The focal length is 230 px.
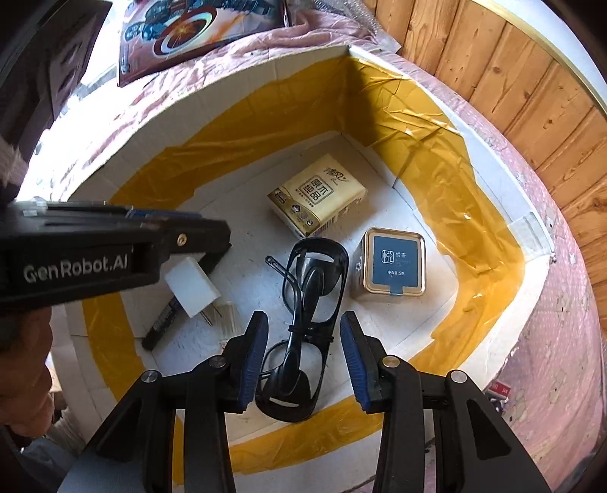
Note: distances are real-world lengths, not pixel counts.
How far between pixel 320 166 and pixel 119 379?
24.6 centimetres

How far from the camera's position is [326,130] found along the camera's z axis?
0.22m

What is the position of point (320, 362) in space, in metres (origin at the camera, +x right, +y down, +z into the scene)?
(0.013, 0.086, 0.179)

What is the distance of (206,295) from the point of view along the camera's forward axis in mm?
170

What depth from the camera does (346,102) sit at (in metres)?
0.19

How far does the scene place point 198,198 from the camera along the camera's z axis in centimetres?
21.7

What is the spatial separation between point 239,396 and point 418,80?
1.554 feet

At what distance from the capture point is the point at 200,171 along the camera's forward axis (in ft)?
0.63

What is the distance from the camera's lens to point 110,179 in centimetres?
13.5

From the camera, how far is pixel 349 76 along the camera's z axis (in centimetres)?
16.0

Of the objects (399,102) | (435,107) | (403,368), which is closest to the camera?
(403,368)

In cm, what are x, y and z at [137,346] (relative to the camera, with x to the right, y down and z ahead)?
(-15.6, 8.3, 16.7)

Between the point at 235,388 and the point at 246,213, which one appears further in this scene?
the point at 246,213

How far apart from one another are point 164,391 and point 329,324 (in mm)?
138

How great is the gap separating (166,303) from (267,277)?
104 mm

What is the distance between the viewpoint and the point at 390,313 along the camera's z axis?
0.19 metres

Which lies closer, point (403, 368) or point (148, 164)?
point (403, 368)

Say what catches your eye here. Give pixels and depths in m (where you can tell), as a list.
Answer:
- blue lid (394, 261): 0.152 m
- colourful toy box (197, 30)
- black marker (163, 322): 0.185 m
- white charger (191, 286): 0.172 m
- yellow tissue pack (316, 193): 0.194 m
- wood-panelled wall (531, 94)
